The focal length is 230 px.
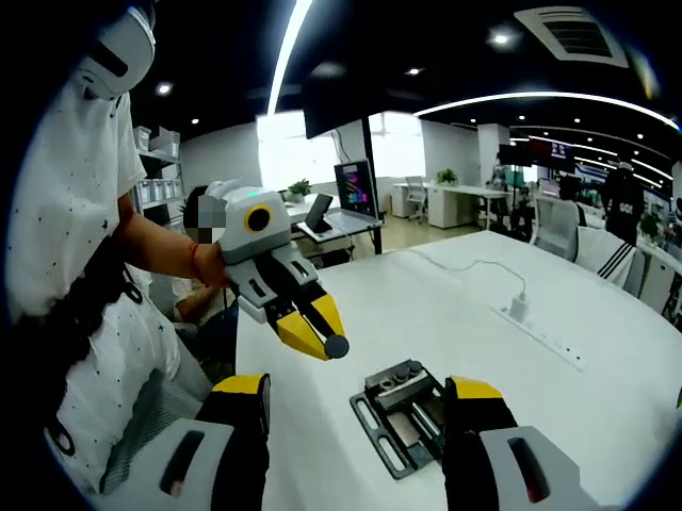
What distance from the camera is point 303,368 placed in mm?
371

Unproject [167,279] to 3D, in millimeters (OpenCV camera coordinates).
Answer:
(-752, 33, 706)

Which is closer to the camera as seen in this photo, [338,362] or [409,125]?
[338,362]

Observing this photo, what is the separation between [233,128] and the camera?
317.5 centimetres

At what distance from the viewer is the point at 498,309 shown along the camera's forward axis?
0.460 meters

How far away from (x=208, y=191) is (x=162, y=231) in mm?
149

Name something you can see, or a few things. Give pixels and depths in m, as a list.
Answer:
- rubber stopper (337,346): 0.164 m

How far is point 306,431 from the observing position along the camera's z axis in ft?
0.839

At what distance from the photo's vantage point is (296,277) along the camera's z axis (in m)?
0.211

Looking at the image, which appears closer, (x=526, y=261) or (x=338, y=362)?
(x=338, y=362)

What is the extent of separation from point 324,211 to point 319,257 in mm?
2147

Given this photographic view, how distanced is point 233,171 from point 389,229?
3.078 metres

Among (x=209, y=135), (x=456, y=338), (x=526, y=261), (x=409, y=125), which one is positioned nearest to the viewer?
(x=456, y=338)

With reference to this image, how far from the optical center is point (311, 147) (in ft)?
12.890

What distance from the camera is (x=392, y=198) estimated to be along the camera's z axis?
179.46 inches

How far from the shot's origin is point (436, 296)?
54.6 cm

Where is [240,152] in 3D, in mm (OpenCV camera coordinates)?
(-2048, -2197, 3414)

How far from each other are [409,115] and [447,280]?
204.91 inches
